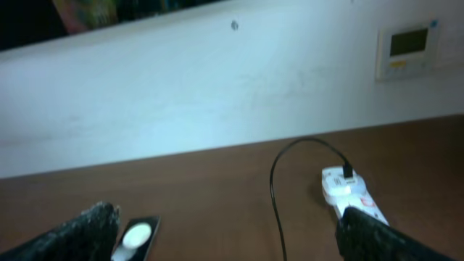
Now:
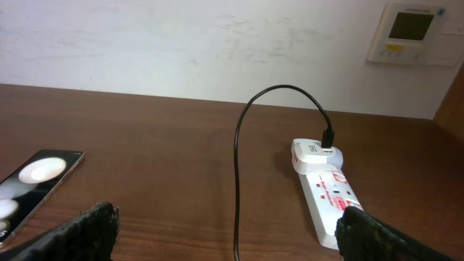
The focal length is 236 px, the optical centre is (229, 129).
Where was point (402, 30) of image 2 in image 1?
[401, 47]
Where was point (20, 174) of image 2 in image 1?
[123, 243]
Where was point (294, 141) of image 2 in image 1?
[323, 172]
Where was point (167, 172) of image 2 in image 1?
[224, 221]
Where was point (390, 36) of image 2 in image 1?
[391, 55]
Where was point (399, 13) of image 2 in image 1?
[393, 35]
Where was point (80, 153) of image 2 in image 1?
[157, 217]
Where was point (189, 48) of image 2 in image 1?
[218, 107]
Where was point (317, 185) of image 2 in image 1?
hidden
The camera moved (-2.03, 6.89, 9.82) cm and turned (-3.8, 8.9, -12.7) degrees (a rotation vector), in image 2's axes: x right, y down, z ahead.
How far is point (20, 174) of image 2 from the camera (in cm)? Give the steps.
Same point in image 1: (123, 243)
Lens distortion: small
With the camera's turn undone = (123, 243) rotated by (3.8, -8.9, 12.7) degrees = (56, 202)
Shift in x = 56 - 20 = 36 px
Pixels from centre = 56 - 229 = -173 px
Depth = (focal length × move right - pixels from centre × move ahead) / shift = (236 × (-2.03) - (-173) × 9.82) / 36 = (-479.08 - (-1698.86)) / 36 = 1219.78 / 36 = 33.9 cm
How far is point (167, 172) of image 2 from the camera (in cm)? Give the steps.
Same point in image 1: (224, 221)
Lens distortion: small
With the camera's turn undone = (224, 221) rotated by (3.8, -8.9, 12.7) degrees = (169, 198)
Shift in y = 198 - 172 = 26 px
Pixels from centre = 198 - 129 = 69 px
Depth = (focal length × move down - pixels from centre × move ahead) / shift = (236 × 6.89 - 69 × 9.82) / 26 = (1626.04 - 677.58) / 26 = 948.46 / 26 = 36.5 cm
